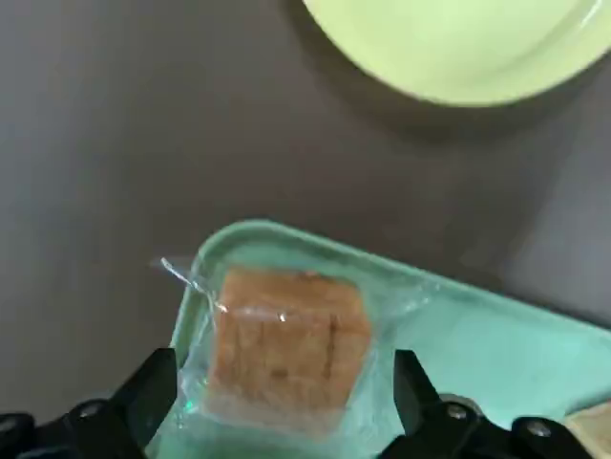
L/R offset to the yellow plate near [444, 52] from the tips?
7.4 cm right.

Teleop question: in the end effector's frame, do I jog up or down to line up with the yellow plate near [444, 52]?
Up.

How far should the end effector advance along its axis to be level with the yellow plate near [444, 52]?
Approx. 4.0 cm.

